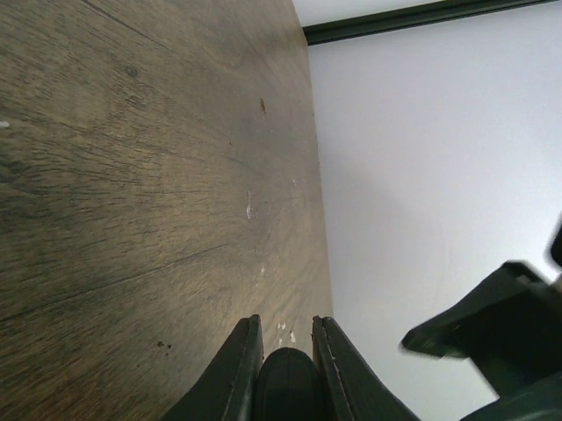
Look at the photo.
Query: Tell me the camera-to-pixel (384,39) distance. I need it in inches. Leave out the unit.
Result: 27.4
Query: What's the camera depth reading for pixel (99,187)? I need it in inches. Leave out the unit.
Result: 3.5
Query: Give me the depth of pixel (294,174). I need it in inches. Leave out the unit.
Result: 15.3
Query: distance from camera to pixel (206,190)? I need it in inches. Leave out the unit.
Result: 6.0
